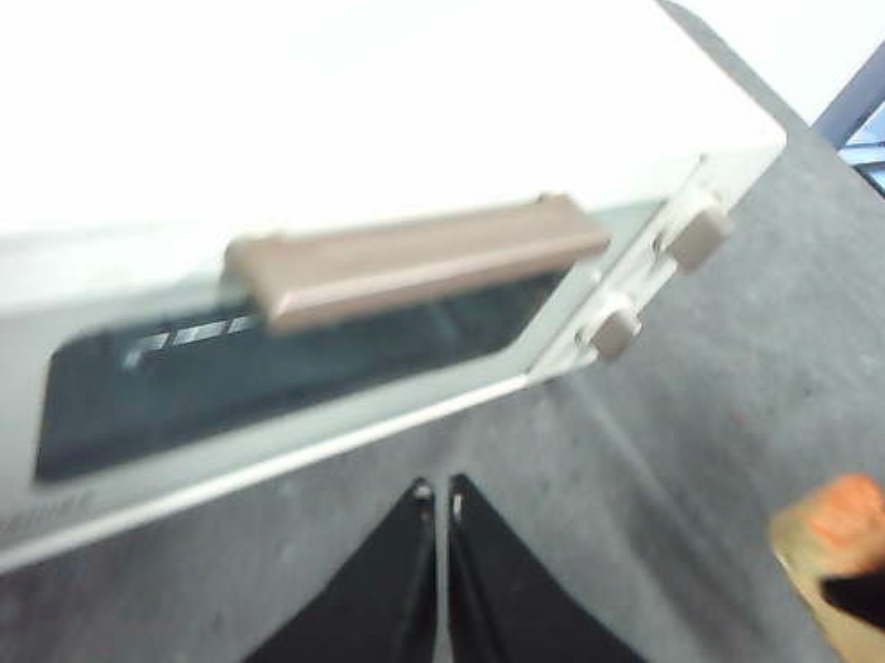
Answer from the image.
Before I do anything, I need to know how wide the handle is. Use meters. Leave out the unit.
Answer:
0.025
Looking at this photo, what's the depth of the handle, in meters? Leave out the unit.
Answer:
0.217
